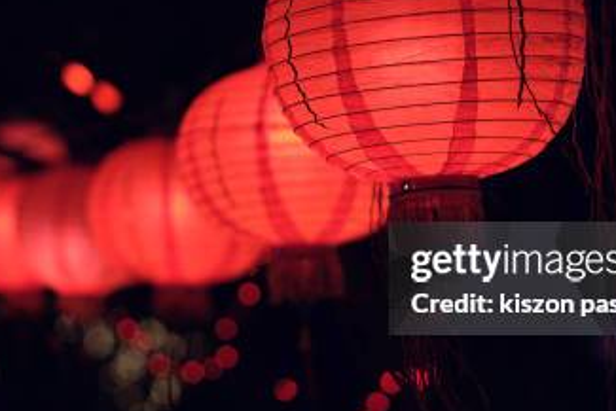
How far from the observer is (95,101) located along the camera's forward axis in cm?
754

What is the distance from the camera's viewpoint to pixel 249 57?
22.5 feet

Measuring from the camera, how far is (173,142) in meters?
5.41

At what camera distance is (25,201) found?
656cm

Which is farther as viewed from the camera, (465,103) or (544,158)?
(544,158)

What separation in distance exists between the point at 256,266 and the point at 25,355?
2814 mm

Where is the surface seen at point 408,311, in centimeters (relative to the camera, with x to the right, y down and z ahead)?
(17, 18, 346)

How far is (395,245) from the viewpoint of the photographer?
11.6ft

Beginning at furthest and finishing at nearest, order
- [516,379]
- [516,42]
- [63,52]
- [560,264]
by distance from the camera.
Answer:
1. [63,52]
2. [516,379]
3. [560,264]
4. [516,42]

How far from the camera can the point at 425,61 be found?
307 centimetres

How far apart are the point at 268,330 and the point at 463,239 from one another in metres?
4.47

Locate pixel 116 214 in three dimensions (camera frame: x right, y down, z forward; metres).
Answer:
(-0.51, 0.03, 5.36)

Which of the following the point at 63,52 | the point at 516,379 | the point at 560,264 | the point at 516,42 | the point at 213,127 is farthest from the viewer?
the point at 63,52

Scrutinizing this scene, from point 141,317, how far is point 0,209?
149 inches

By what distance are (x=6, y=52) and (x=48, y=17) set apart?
192 mm

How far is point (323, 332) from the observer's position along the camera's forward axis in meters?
7.29

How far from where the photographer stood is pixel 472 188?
3.31m

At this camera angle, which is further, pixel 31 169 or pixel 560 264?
pixel 31 169

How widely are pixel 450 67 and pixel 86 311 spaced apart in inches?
153

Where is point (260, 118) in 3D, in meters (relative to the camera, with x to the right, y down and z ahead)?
(-0.10, -0.18, 4.07)

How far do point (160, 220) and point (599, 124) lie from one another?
256cm

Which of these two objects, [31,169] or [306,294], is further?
[31,169]

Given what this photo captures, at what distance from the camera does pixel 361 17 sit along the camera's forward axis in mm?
3080
